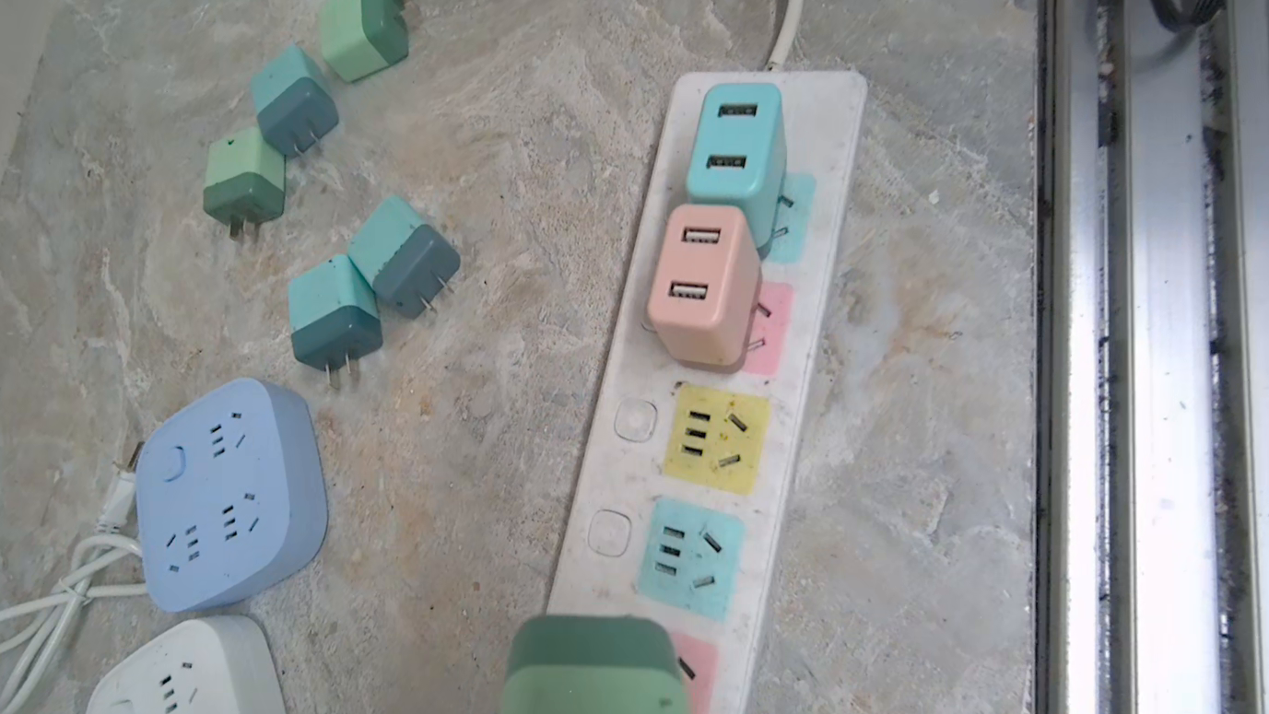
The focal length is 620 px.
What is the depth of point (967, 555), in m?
0.222
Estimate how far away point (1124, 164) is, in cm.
22.8
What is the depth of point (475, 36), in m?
0.357
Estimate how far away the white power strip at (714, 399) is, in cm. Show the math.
Actual span ≈ 7.7 cm
Edge pixels: (603, 377), (801, 417)
Span in the image = √((801 − 603)² + (417 − 377)²) = 202 px
Depth = focal length × actual span ÷ span in the image = 620 × 7.7 ÷ 202 = 23.6 cm
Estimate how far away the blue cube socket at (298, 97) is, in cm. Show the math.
Actual span ≈ 4.6 cm
Edge pixels: (260, 127), (323, 78)
Span in the image = √((323 − 260)² + (127 − 78)²) = 80 px
Depth = focal length × actual span ÷ span in the image = 620 × 4.6 ÷ 80 = 35.6 cm
